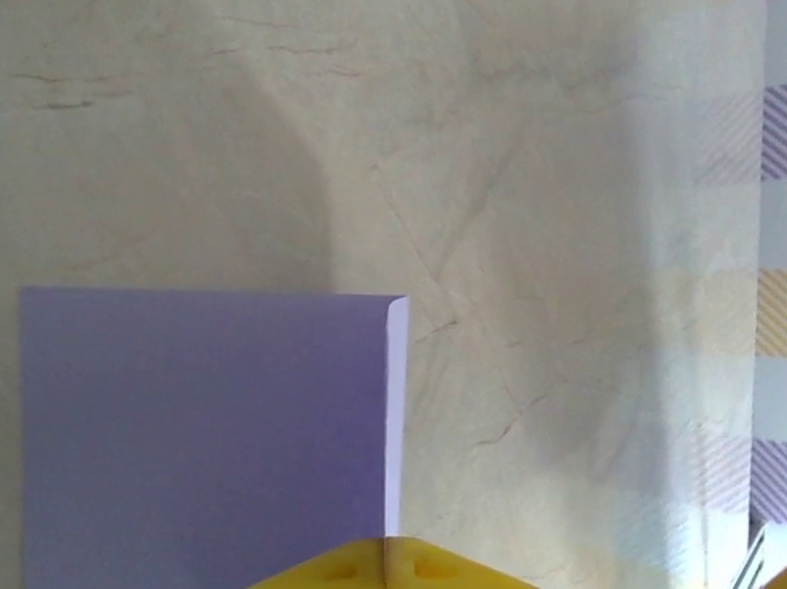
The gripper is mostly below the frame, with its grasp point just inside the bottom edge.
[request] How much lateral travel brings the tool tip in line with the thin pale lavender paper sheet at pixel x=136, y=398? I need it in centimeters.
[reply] 4.6 centimeters left.
